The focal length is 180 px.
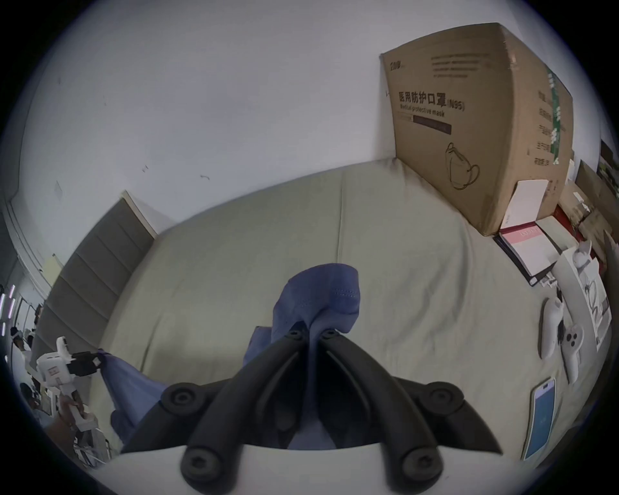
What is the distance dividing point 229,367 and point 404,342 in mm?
306

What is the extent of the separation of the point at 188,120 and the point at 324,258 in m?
0.845

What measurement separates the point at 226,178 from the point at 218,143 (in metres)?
0.182

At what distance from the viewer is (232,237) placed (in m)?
0.585

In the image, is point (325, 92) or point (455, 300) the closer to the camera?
point (455, 300)

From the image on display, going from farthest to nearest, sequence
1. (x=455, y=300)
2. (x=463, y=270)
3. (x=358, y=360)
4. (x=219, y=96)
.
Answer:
(x=219, y=96)
(x=463, y=270)
(x=455, y=300)
(x=358, y=360)

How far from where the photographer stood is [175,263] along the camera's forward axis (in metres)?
0.590

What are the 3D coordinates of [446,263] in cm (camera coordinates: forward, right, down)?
(30.3, 27.8, 3.3)

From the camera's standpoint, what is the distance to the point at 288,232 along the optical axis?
0.511m

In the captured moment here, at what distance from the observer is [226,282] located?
43.4 centimetres

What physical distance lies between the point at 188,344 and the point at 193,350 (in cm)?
2.7

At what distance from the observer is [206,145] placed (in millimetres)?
671

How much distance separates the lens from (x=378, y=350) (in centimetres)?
23.9

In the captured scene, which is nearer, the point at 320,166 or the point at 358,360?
the point at 358,360

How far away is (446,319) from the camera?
232 mm

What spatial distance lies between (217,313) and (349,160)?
79.8 centimetres

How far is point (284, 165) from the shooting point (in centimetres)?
78.4

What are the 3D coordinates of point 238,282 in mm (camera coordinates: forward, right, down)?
(423, -174, 86)

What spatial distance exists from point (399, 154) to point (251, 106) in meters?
0.684

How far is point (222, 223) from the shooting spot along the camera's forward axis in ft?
2.267

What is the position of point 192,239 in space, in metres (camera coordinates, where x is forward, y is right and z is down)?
(0.676, -0.497, -0.035)

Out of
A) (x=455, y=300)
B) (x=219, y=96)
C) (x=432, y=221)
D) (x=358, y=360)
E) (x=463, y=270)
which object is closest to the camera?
(x=358, y=360)

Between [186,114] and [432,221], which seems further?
[186,114]
